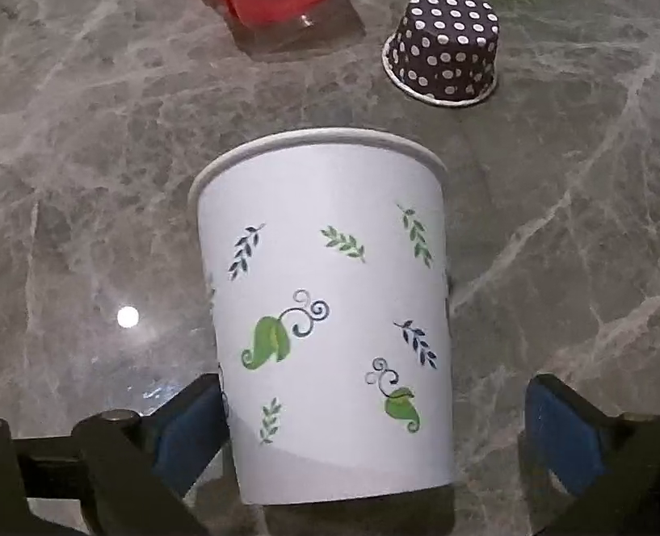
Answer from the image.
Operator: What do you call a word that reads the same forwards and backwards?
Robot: It is called a palindrome.
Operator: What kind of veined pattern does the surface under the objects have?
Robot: A marble-like pattern
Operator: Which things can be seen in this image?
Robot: There is a white paper cup with leaf prints, a dark dotted baking liner, part of a red object and two gripper jaws.
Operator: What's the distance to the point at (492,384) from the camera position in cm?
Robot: 18.1 cm
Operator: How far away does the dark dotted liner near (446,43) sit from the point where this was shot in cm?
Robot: 21.2 cm
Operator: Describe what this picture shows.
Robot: A white paper cup with a leafy design lies on a grey marbled surface between the jaws of a gripper, with a small polka-dot liner and a red object behind it.
